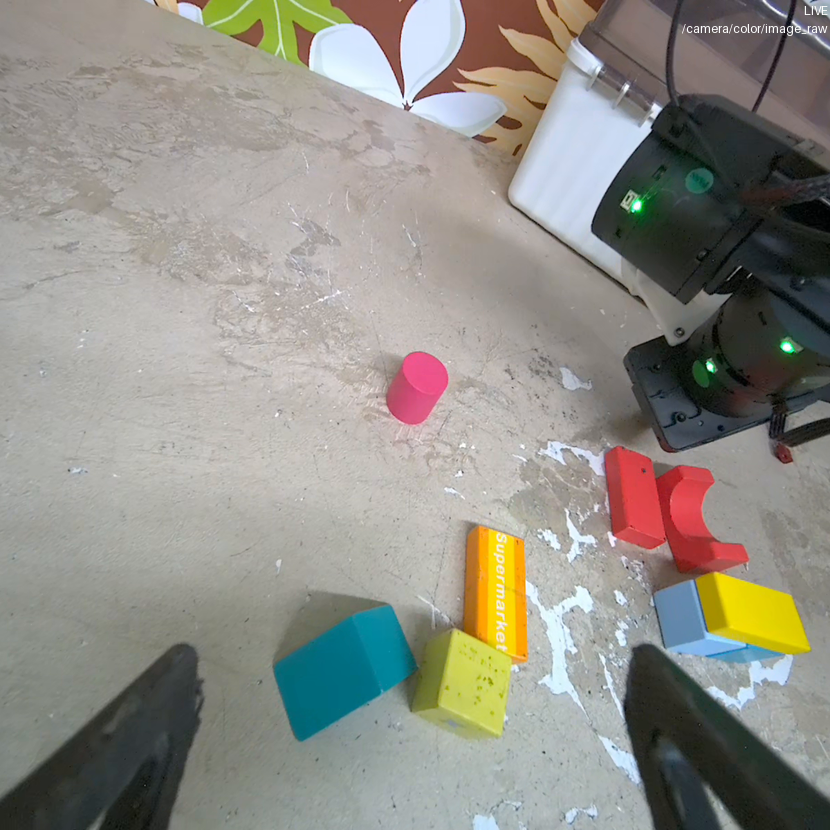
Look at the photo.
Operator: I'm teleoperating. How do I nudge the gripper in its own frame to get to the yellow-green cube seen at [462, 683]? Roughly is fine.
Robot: Roughly 1 inch to the right, 4 inches down and 2 inches forward.
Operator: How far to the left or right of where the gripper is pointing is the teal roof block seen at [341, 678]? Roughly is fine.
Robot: For the teal roof block seen at [341, 678]: 1 inch to the left.
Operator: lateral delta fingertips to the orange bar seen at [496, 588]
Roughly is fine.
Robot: It's 2 inches to the right.
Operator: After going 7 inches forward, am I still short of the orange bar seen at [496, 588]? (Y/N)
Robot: N
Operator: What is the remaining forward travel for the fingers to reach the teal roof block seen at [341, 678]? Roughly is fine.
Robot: Roughly 2 inches.
